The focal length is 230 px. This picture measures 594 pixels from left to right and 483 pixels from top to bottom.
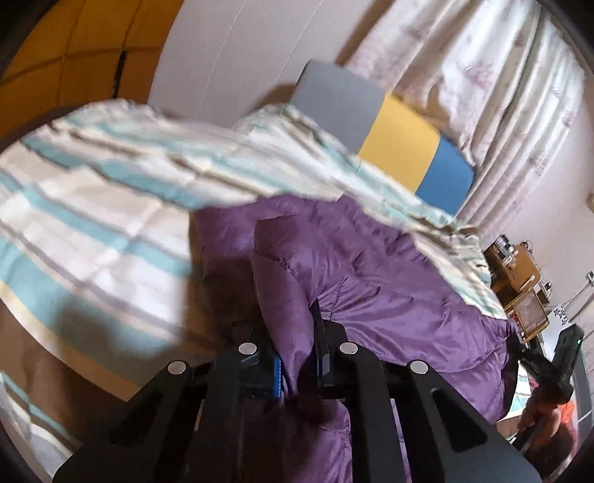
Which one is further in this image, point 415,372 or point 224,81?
point 224,81

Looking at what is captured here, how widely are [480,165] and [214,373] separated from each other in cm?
159.7

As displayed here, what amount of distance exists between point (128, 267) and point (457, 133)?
4.674ft

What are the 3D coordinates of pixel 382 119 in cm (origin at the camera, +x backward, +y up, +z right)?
(-87.9, 59.0, 39.2)

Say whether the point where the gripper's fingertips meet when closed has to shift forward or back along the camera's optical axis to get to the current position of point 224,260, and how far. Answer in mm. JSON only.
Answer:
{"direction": "forward", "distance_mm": 56}

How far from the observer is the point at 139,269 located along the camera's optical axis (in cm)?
16.7

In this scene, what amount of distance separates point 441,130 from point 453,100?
7.90 inches

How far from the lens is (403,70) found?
2.740 feet

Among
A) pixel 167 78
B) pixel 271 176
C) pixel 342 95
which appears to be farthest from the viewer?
pixel 167 78

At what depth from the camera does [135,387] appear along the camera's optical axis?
104mm

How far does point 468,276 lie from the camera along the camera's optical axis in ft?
1.76

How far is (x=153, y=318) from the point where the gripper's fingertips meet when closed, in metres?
0.11

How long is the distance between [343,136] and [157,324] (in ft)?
3.25

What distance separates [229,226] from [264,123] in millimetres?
564

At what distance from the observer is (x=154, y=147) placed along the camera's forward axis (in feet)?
0.99

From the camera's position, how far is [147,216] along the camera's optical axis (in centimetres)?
21.2

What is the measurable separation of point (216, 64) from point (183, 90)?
0.883 ft

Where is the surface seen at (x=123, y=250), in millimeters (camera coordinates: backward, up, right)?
(-171, -2, -165)

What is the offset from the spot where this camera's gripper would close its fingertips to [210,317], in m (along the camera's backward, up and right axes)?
(-0.041, -0.022, -0.071)

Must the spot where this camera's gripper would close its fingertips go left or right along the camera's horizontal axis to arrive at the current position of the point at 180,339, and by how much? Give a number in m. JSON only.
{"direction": "left", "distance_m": 0.088}

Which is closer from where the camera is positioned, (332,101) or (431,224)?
(332,101)

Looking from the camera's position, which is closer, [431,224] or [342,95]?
[342,95]

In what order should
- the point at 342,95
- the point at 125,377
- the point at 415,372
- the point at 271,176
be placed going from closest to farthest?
the point at 415,372 → the point at 125,377 → the point at 271,176 → the point at 342,95

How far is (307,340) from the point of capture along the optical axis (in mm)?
86

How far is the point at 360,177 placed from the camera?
0.92m

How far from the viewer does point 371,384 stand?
0.06 meters

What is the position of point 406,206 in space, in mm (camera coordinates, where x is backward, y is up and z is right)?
(-1022, 201, 536)
